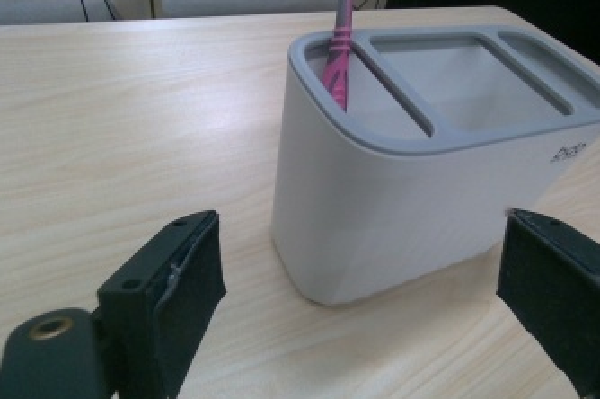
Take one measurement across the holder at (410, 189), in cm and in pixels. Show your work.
Physical size ≈ 17.1 cm
Edges: (280, 260), (505, 25)
Size in pixels = √((505 − 280)² + (260 − 25)²) = 325 px
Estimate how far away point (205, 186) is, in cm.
24.4
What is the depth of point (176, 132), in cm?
27.2
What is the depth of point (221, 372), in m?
0.175
